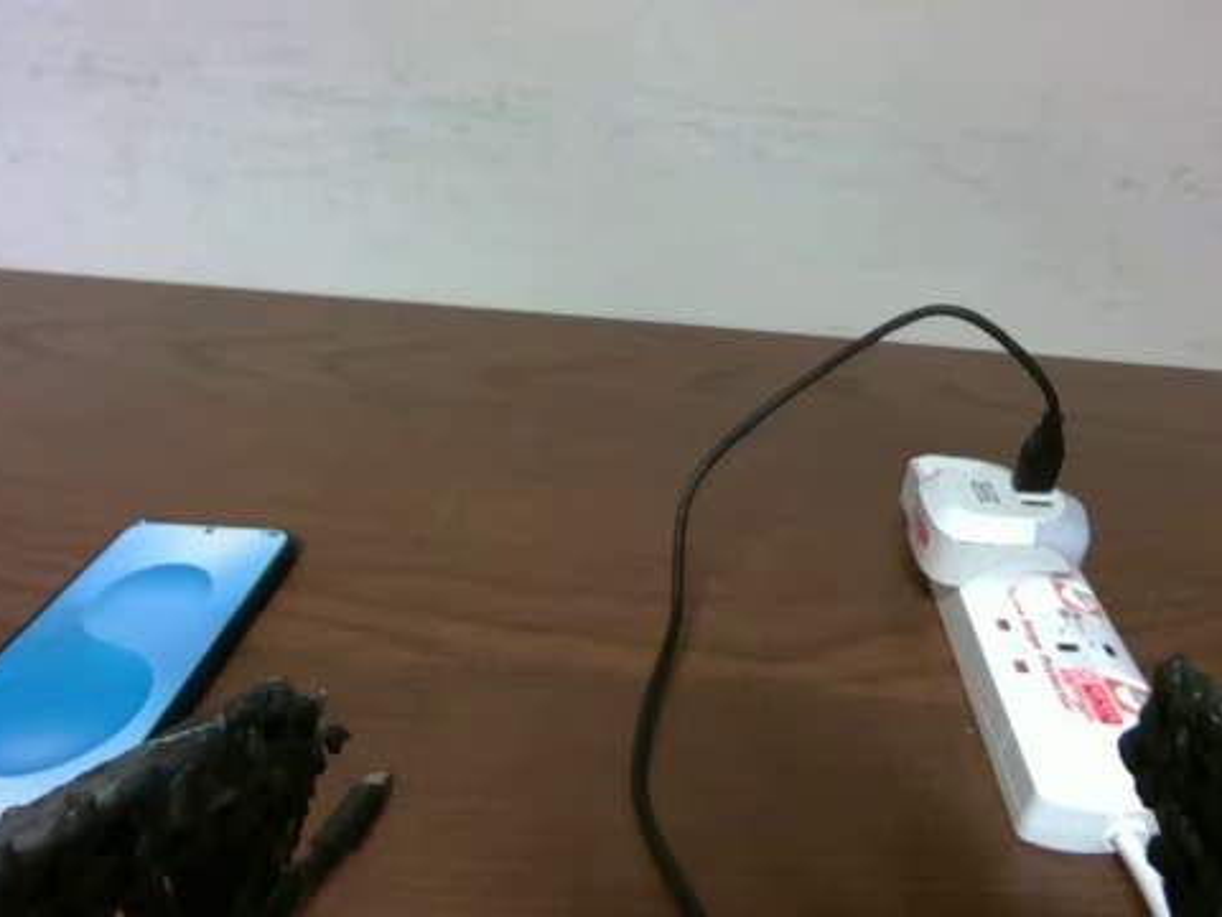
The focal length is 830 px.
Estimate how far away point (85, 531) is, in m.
0.365
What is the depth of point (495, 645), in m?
0.324
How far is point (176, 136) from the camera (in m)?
0.546
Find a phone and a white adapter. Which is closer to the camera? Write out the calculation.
Phone: pixel (108, 666), depth ≈ 28.8 cm
White adapter: pixel (996, 538), depth ≈ 34.3 cm
Depths: 28.8 < 34.3
Answer: phone
